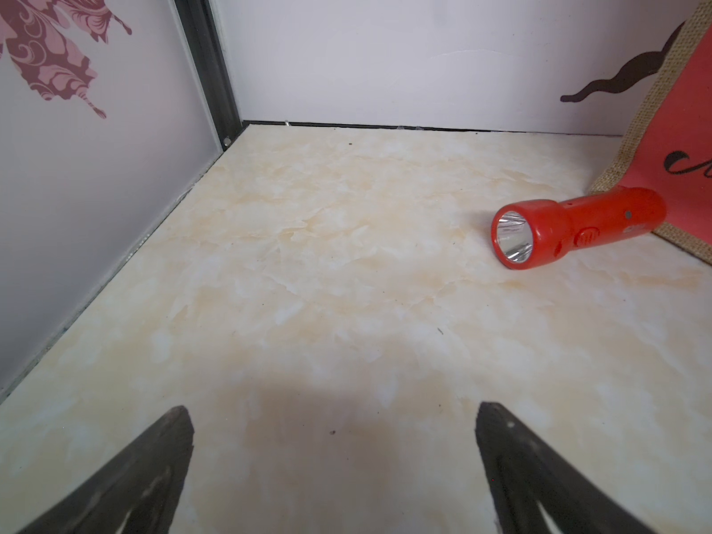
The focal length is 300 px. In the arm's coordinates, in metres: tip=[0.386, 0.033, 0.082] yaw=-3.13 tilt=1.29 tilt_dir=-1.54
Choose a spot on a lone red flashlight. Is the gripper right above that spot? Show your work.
Lone red flashlight: at (580, 227)
Where the gripper would land: (340, 480)
Offset right in the picture ≈ 0.169 m
Offset up in the picture ≈ 0.127 m
Picture right, in the arm's axes = (cos(yaw), sin(yaw)) = (cos(-3.13), sin(-3.13)) = (-1.000, -0.012)
Picture up, in the arm's axes = (-sin(yaw), cos(yaw)) = (0.012, -1.000)
Move = offset right × picture right + offset up × picture up = 0.169 × (-1.000, -0.012) + 0.127 × (0.012, -1.000) = (-0.167, -0.129) m
Goal = tip + move = (0.386, 0.033) + (-0.167, -0.129) = (0.219, -0.096) m
Distance to move = √((-0.167)² + (-0.129)²) = 0.211 m
Lined up (within 0.02 m)? 0.211 ≥ 0.02, so no
